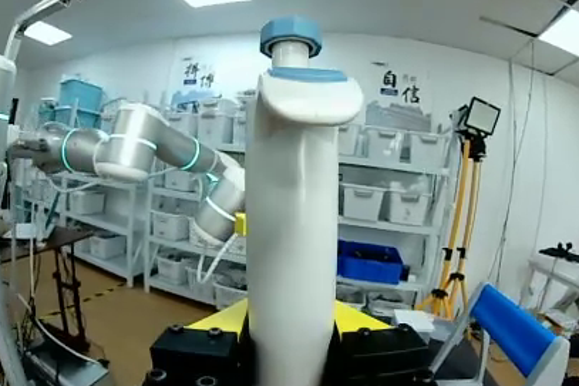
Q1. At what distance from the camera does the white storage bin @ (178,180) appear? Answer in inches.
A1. 94.4 inches.

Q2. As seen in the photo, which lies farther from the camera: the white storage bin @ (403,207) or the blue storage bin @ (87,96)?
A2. The blue storage bin.

